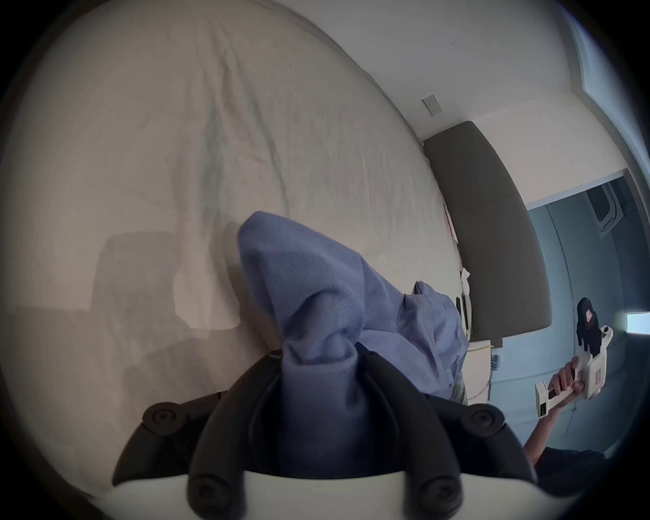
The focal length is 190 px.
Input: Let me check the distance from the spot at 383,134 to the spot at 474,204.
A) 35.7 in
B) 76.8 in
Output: A
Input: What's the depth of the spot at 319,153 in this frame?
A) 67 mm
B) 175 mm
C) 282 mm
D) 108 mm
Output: B
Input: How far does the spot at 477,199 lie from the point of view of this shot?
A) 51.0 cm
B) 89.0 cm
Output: B
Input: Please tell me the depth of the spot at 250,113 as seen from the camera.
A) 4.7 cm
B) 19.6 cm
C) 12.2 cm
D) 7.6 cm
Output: C
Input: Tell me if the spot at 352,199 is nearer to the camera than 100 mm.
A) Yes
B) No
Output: B
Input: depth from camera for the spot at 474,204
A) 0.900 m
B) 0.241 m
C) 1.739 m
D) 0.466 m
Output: A
